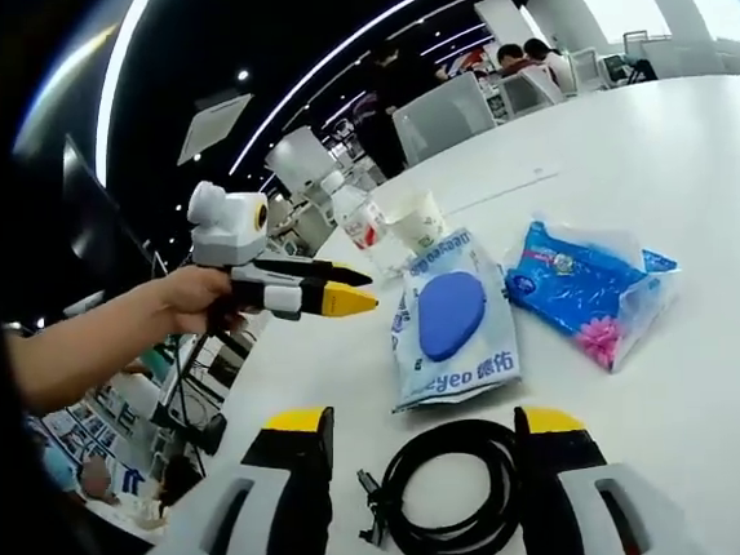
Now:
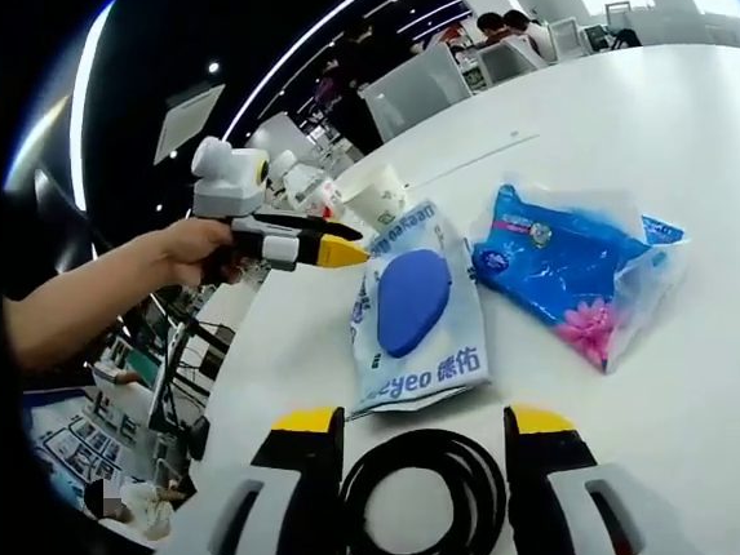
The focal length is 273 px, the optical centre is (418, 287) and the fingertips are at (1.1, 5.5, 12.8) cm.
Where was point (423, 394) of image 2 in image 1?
[466, 389]
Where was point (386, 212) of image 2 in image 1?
[426, 236]
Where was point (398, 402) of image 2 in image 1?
[443, 395]
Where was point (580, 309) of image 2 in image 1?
[592, 323]
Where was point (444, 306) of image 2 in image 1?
[481, 319]
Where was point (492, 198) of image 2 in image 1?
[524, 231]
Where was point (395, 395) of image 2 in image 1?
[441, 390]
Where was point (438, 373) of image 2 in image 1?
[478, 372]
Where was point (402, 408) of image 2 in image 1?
[446, 400]
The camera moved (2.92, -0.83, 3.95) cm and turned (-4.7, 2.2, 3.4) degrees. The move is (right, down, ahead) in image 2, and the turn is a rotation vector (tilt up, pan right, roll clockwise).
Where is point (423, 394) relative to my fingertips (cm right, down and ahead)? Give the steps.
Match in image 1: (466, 389)
Lens distortion: too large to triangulate
Estimated depth: about 16.6 cm
Right of the camera: about 0.3 cm
Down from the camera: about 6.9 cm
From the fingertips = (right, down, depth) - fingertips = (0.3, 6.9, 16.6) - (1.1, 5.5, 12.8) = (-0.8, 1.4, 3.8) cm
Would the fingertips close on that exact spot? no
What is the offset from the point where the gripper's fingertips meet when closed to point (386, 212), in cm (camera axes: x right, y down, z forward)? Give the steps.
Match in image 1: (426, 236)
Lens distortion: small
With the camera's turn undone = (426, 236) rotated by (4.7, -2.2, -3.4) degrees = (412, 212)
Parallax in x = 412 - 386 = 26 px
Pixels from centre = 412 - 418 = -6 px
Depth = (focal length * move right - pixels from centre * move ahead) / parallax = (273 * 2.92 - (-6) * 3.95) / 26 = (797.16 - (-23.7)) / 26 = 820.86 / 26 = 31.6 cm
Right of the camera: about -3.8 cm
Down from the camera: about -9.0 cm
From the fingertips = (right, down, depth) - fingertips = (-3.8, -9.0, 31.6) - (1.1, 5.5, 12.8) = (-4.9, -14.5, 18.8) cm
Would the fingertips close on that exact spot? no
